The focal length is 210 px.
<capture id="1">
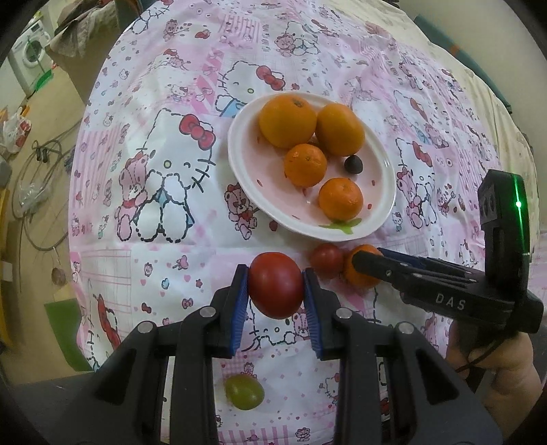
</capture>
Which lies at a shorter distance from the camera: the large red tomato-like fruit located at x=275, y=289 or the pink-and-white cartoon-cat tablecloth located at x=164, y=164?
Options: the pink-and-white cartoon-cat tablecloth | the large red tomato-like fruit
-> the large red tomato-like fruit
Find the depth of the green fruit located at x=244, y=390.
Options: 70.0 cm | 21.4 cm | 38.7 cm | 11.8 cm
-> 11.8 cm
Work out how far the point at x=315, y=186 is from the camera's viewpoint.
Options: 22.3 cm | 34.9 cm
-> 22.3 cm
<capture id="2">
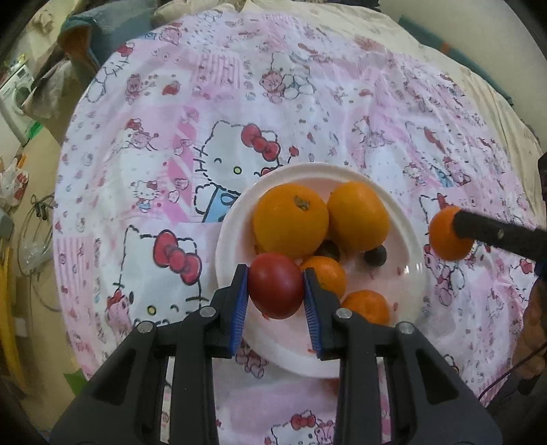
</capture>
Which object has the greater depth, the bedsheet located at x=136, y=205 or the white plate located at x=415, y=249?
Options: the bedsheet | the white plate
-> the white plate
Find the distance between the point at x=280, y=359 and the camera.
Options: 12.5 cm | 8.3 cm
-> 12.5 cm
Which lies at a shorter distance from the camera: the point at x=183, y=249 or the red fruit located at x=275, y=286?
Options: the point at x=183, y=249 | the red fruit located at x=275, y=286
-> the red fruit located at x=275, y=286
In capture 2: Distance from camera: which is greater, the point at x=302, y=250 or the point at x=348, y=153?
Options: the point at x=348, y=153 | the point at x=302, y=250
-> the point at x=348, y=153
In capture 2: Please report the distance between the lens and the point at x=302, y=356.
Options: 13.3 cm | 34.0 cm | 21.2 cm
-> 13.3 cm
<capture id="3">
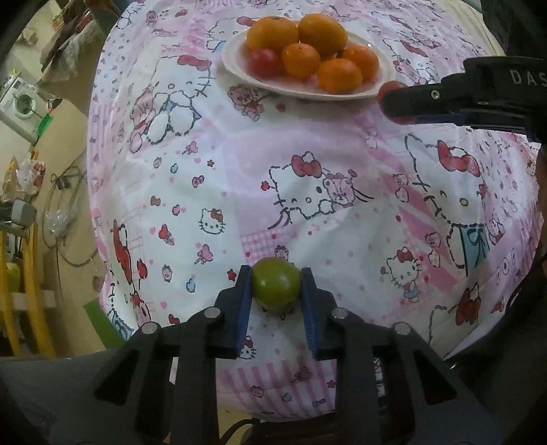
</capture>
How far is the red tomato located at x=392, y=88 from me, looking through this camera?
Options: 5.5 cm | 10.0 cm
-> 10.0 cm
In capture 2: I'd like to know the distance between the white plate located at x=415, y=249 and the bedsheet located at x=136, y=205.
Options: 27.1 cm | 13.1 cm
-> 27.1 cm
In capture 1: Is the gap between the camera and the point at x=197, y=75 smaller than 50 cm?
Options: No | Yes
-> Yes
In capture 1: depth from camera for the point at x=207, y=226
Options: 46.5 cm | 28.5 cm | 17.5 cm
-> 17.5 cm
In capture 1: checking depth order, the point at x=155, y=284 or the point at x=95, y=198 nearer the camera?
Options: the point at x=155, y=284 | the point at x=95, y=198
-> the point at x=155, y=284
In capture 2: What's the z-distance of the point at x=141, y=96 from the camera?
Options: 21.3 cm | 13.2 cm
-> 21.3 cm
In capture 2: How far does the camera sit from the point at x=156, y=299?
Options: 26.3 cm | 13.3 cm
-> 13.3 cm
